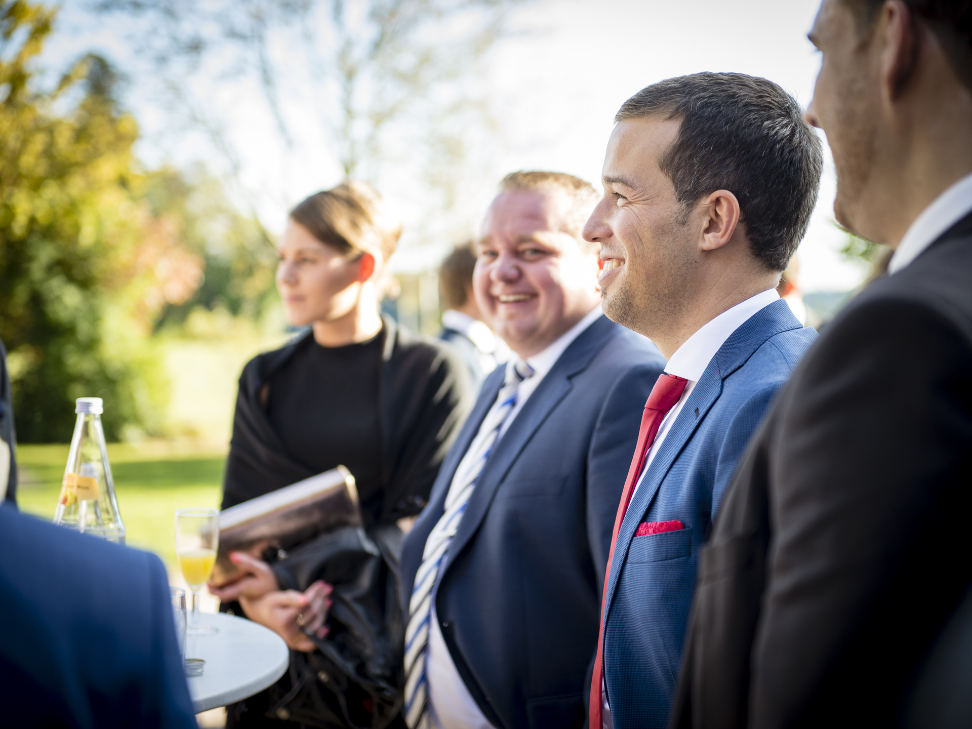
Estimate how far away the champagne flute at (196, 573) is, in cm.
218.6
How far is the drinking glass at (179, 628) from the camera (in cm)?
194.0
